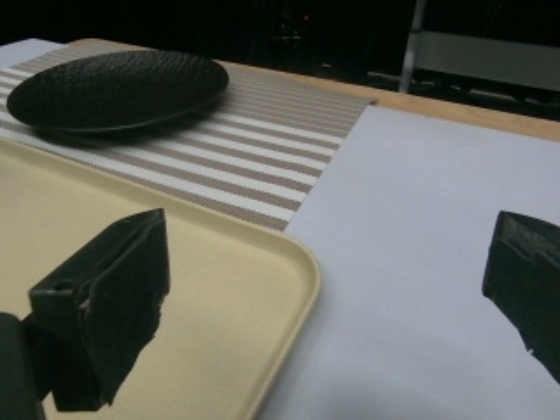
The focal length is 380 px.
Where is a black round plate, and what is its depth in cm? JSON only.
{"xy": [118, 91], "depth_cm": 40.2}
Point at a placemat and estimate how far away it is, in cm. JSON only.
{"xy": [238, 158], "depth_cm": 31.7}
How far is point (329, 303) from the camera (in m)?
0.20
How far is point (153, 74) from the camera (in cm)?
43.2
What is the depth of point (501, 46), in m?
1.43
